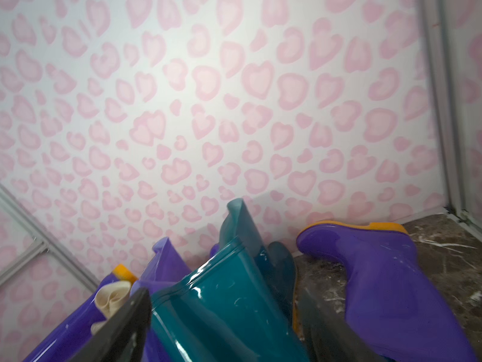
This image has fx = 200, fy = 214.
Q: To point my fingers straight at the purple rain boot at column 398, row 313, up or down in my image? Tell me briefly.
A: Needs to go down.
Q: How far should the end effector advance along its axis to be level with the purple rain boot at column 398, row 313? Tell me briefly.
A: That'd be 141 mm.
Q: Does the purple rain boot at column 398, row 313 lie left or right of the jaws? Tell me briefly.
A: right
